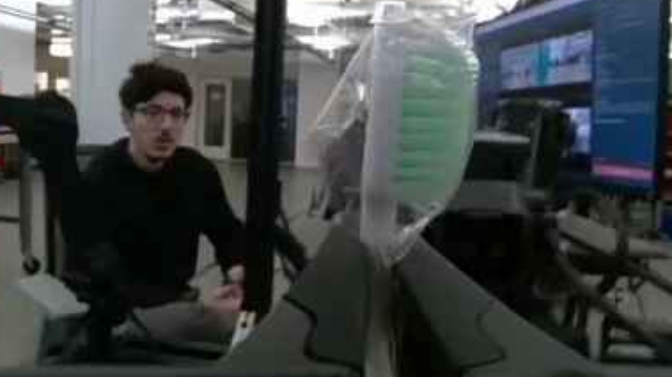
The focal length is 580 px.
1. point (227, 307) or the wrapped toothbrush at pixel (410, 123) nearer to camera
The wrapped toothbrush at pixel (410, 123).
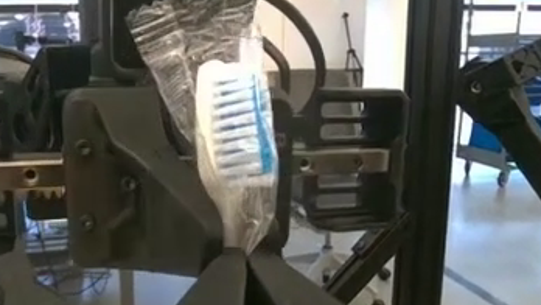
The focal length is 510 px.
2. point (120, 154) or the wrapped toothbrush at pixel (237, 120) nearer to camera
The wrapped toothbrush at pixel (237, 120).
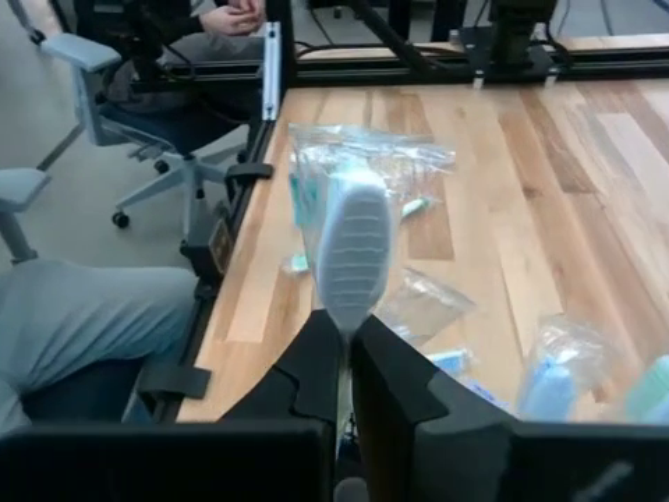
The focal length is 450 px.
3. the wrapped toothbrush at pixel (354, 251) or point (427, 134) nearer to camera
The wrapped toothbrush at pixel (354, 251).
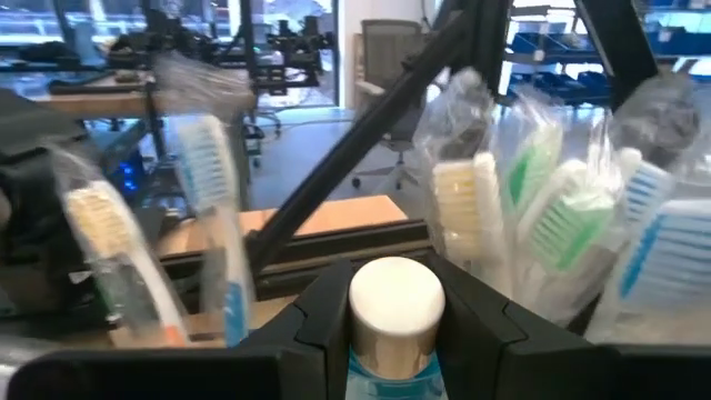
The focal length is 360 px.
4. the white-capped tube at pixel (397, 306) or point (478, 35) nearer to camera
The white-capped tube at pixel (397, 306).
